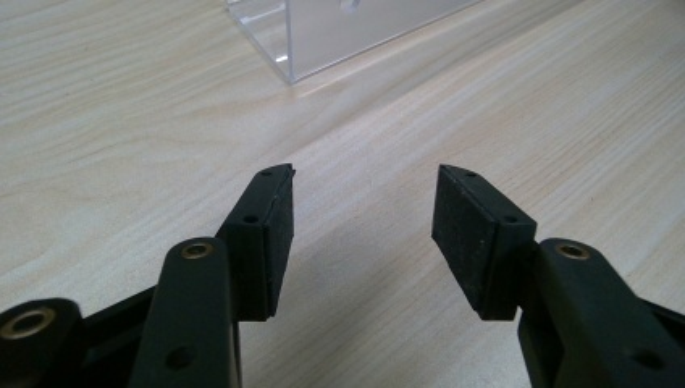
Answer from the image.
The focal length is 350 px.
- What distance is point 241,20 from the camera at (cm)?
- 17.9 centimetres from the camera.
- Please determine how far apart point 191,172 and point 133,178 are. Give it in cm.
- 2.1 centimetres or so.
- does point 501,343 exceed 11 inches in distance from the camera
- No
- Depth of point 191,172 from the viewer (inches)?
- 5.4 inches.
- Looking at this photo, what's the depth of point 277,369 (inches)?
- Roughly 4.2 inches.
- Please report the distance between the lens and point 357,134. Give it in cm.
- It's roughly 15.2 centimetres from the lens.
